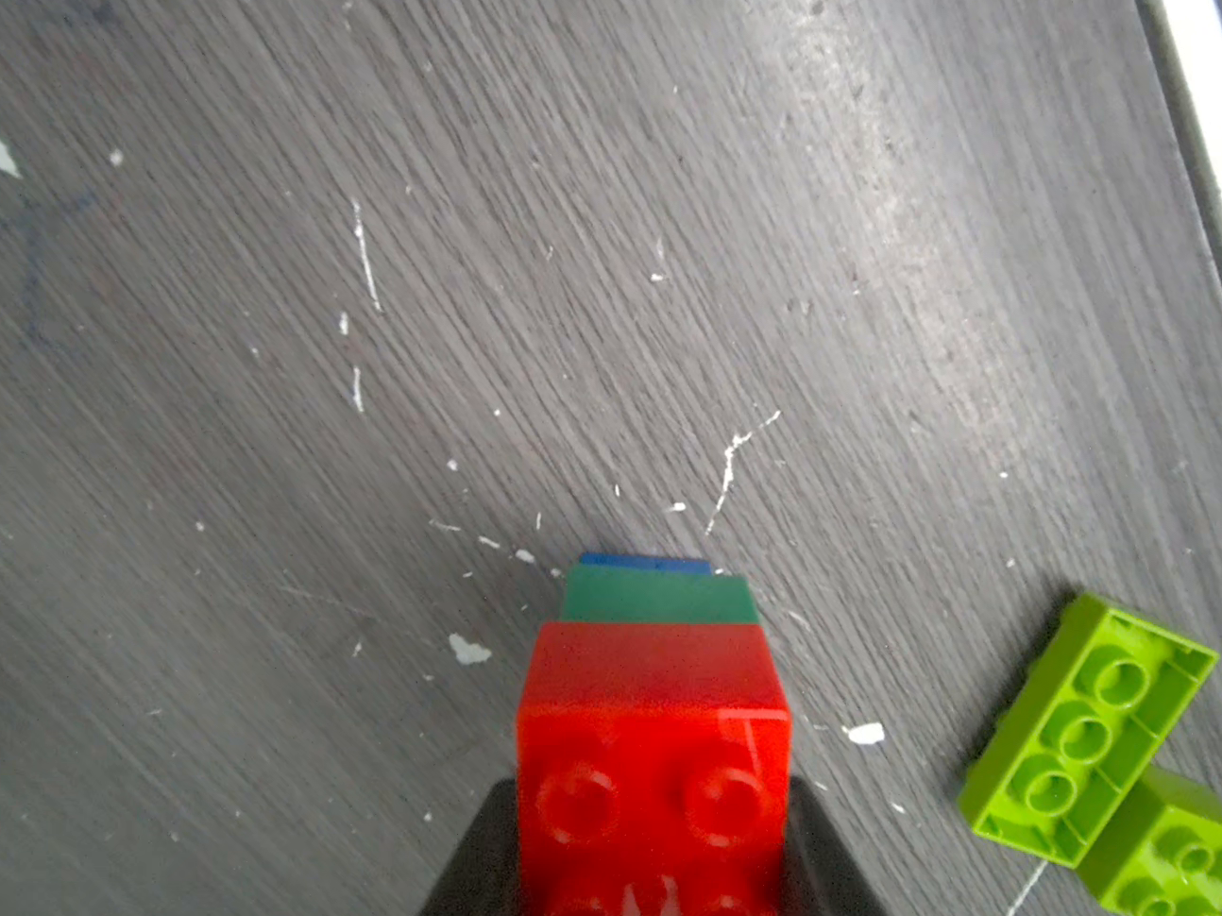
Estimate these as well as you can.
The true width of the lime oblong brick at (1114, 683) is 36mm.
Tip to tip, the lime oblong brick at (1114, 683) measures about 63mm.
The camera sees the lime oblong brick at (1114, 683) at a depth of 159mm.
